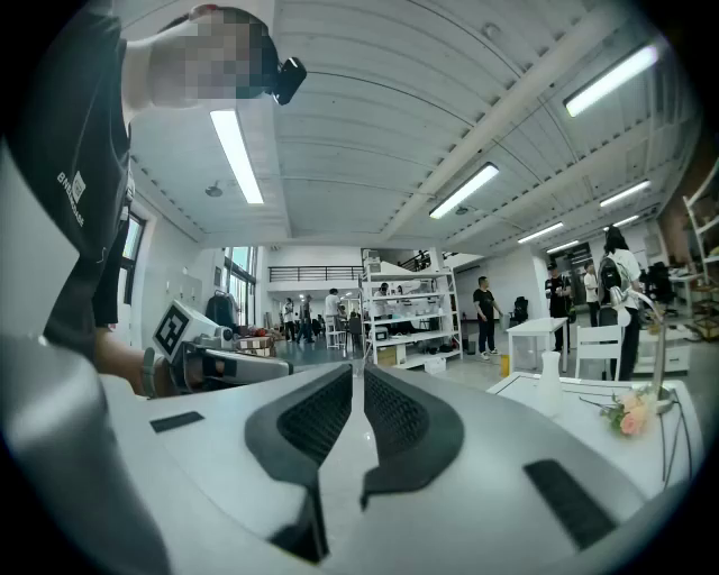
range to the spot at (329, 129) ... 4.3 ft
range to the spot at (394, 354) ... 9.6 ft
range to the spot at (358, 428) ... 4.9 ft
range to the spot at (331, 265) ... 18.7 ft
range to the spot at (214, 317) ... 9.0 ft
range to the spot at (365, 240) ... 12.1 ft
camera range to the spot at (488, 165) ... 4.5 ft
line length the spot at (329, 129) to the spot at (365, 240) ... 8.1 ft
